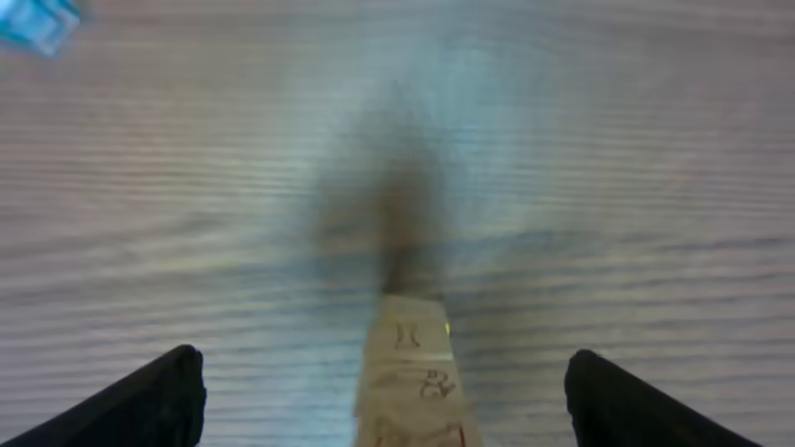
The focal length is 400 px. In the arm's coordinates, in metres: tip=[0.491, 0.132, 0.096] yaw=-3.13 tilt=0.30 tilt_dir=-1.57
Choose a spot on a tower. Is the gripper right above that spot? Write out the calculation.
Tower: at (410, 385)
Going straight down, the gripper lands at: (394, 269)
Offset right in the picture ≈ 0.005 m
Offset up in the picture ≈ -0.014 m
Picture right, in the arm's axes = (cos(yaw), sin(yaw)) = (cos(-3.13), sin(-3.13)) = (-1.000, -0.012)
Picture up, in the arm's axes = (-sin(yaw), cos(yaw)) = (0.012, -1.000)
Move = offset right * picture right + offset up * picture up = 0.005 * (-1.000, -0.012) + (-0.014) * (0.012, -1.000) = (-0.005, 0.014) m
Target = tip + move = (0.491, 0.132) + (-0.005, 0.014) = (0.486, 0.146) m
Length of the move = sqrt((-0.005)^2 + 0.014^2) = 0.015 m
Lined up (within 0.02 m)? 0.015 < 0.02, so yes
